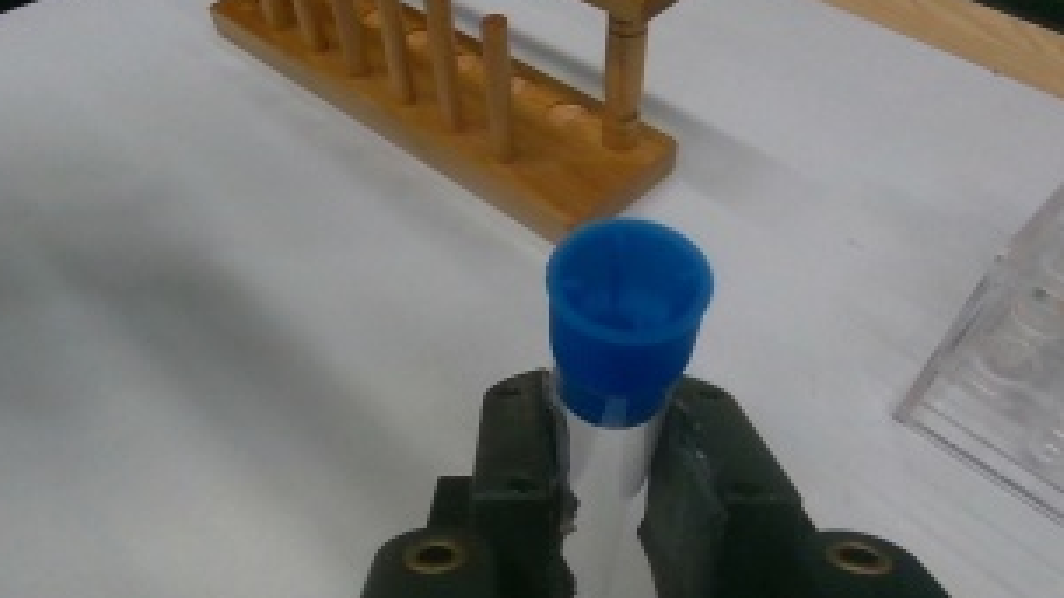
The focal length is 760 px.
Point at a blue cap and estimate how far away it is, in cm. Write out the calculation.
Position in the image: (631, 323)
Edges: (551, 323), (701, 323)
Size in pixels = 701 - 551 = 150 px
Physical size ≈ 1.4 cm
Distance = focal length × physical size / size in pixels = 760 × 1.4 / 150 = 7.1 cm
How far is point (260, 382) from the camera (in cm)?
25.9
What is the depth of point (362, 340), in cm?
26.9
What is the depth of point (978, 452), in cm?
23.5
